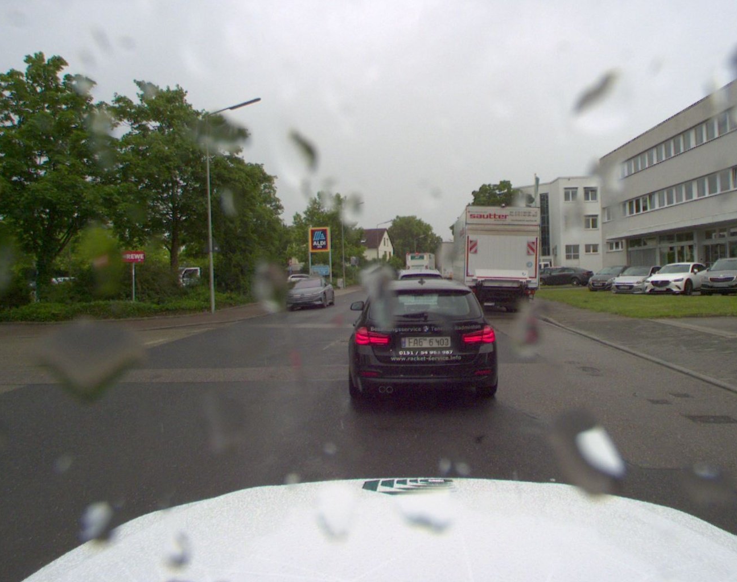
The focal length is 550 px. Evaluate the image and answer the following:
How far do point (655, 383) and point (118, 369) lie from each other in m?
8.44

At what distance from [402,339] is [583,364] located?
14.8 ft

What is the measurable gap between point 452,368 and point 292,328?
10.8 metres

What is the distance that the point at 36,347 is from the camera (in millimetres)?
13477

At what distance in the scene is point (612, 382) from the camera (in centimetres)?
745

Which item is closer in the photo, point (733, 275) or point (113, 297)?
point (733, 275)

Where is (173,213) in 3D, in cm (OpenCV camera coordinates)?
(-932, -375, 2704)

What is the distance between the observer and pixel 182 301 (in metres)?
23.6

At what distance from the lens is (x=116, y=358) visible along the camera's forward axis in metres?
11.2

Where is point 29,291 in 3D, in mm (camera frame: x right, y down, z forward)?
(-13649, -38, 23250)

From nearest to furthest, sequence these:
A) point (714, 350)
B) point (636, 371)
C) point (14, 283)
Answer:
point (636, 371), point (714, 350), point (14, 283)

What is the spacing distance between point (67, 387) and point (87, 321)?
13164 millimetres

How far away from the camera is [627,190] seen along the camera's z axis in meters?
49.0

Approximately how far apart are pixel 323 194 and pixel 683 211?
4129 cm

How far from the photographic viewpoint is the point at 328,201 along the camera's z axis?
2653 inches

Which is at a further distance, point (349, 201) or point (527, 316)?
point (349, 201)

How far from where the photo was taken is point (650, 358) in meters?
9.55

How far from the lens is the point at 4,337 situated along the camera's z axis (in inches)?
667

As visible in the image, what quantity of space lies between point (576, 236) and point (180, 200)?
187 ft

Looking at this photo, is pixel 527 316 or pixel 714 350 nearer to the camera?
pixel 714 350

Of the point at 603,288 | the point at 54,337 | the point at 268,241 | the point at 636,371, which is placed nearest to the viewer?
the point at 636,371

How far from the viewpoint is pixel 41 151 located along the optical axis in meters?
21.7

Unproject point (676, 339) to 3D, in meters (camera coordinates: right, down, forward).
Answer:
(6.53, 1.02, 11.34)
